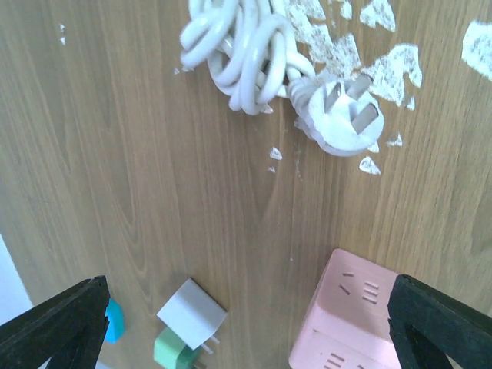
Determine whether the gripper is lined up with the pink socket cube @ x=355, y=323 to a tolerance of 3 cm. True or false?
false
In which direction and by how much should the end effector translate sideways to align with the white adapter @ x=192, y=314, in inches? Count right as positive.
-1.9
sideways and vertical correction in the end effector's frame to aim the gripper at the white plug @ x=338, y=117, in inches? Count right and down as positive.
1.6, -1.7
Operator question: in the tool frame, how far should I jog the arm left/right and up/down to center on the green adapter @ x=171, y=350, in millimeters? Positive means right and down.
-79, 219
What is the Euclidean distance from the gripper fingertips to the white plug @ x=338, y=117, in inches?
3.3
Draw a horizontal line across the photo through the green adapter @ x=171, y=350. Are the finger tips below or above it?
above
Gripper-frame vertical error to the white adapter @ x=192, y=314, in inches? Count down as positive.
5.7
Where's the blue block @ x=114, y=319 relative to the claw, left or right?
left
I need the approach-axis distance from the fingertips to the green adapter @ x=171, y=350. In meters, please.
0.139
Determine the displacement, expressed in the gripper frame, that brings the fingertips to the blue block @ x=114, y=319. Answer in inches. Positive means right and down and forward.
-6.6, 9.6, 7.9
